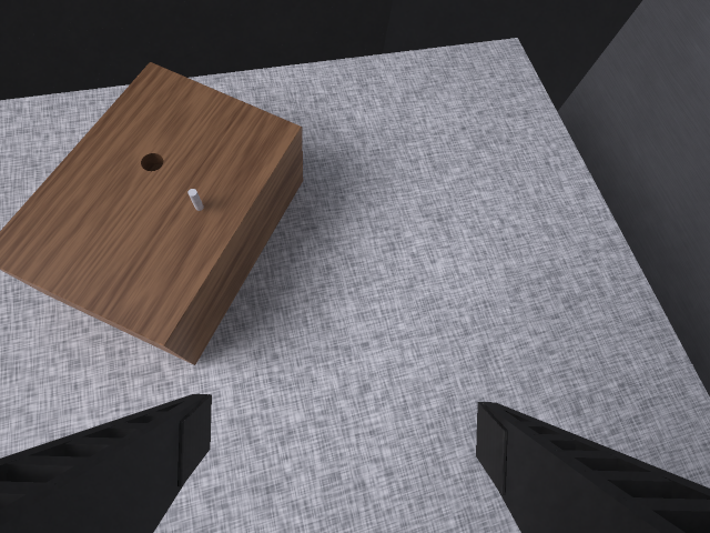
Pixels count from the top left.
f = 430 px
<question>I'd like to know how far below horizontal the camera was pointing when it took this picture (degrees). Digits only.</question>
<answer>68</answer>
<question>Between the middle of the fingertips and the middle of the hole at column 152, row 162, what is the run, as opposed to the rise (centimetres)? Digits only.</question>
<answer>19.9</answer>
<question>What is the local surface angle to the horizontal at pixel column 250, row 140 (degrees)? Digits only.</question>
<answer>0</answer>
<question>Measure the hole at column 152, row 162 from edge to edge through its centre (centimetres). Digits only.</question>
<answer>1.4</answer>
